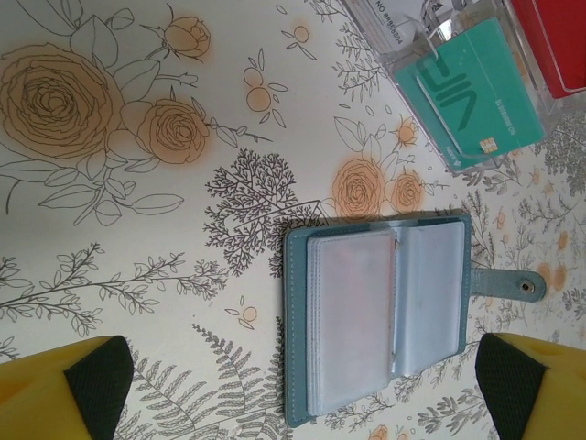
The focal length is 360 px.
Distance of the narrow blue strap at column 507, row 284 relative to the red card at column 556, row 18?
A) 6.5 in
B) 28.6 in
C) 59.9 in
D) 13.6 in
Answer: A) 6.5 in
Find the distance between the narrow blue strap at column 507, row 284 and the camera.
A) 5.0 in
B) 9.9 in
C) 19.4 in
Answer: B) 9.9 in
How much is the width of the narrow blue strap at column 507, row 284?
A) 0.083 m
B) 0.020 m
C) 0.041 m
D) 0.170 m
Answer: B) 0.020 m
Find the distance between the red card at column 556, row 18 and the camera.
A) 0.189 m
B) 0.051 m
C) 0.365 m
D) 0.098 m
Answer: A) 0.189 m
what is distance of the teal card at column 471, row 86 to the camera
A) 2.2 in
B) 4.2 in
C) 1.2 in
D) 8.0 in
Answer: D) 8.0 in
